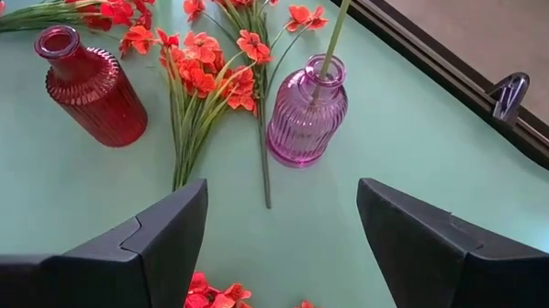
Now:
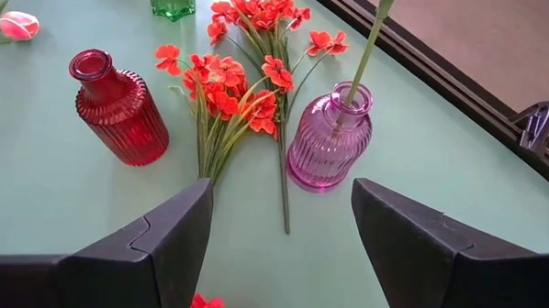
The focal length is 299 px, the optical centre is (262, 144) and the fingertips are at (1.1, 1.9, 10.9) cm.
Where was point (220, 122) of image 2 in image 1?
[198, 100]
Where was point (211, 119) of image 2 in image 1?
[188, 97]
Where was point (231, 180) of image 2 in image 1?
[211, 158]
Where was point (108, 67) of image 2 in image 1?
[76, 44]
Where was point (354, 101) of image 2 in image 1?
[329, 73]
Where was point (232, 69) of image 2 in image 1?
[207, 44]
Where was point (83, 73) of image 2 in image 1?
[49, 51]
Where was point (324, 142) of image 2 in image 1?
[300, 116]
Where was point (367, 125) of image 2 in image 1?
[342, 97]
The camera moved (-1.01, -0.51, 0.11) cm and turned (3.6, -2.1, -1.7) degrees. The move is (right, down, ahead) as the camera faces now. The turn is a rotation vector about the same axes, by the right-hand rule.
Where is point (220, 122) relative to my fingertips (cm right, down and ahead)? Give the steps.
Same point in image 1: (198, 100)
Lens distortion: small
Corrected for the turn = (198, 100) rotated by (-3.6, 2.1, 1.7) degrees = (211, 118)
Parallax in x = 211 - 220 = -9 px, too small to triangulate
Depth ≈ 31.2 cm
Right of the camera = (x - centre x) × depth / focal length = (220 - 262) × 31.2 / 299 = -4.4 cm
Down from the camera = (y - centre y) × depth / focal length = (122 - 144) × 31.2 / 299 = -2.3 cm
From the fingertips = (right, down, depth) - fingertips = (-4.4, -2.3, 31.2) - (1.1, 1.9, 10.9) = (-5.5, -4.2, 20.3) cm
Would the fingertips close on that exact spot? no
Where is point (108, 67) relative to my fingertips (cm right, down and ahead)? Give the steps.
Same point in image 1: (76, 44)
Lens distortion: small, but the shift is too small to rely on once the turn is undone
Depth ≈ 22.3 cm
Right of the camera = (x - centre x) × depth / focal length = (108 - 262) × 22.3 / 299 = -11.5 cm
Down from the camera = (y - centre y) × depth / focal length = (67 - 144) × 22.3 / 299 = -5.7 cm
From the fingertips = (right, down, depth) - fingertips = (-11.5, -5.7, 22.3) - (1.1, 1.9, 10.9) = (-12.6, -7.6, 11.4) cm
Would the fingertips close on that exact spot? no
